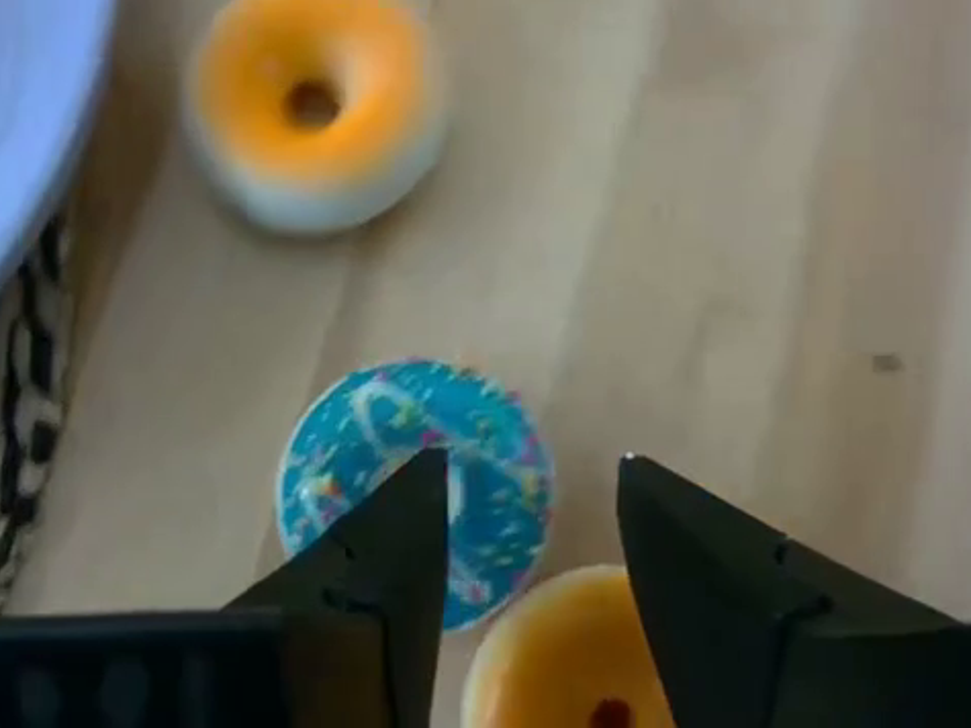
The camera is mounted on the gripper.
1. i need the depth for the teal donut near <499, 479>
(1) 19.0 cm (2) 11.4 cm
2
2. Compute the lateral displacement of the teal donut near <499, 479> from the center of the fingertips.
0.7 cm left
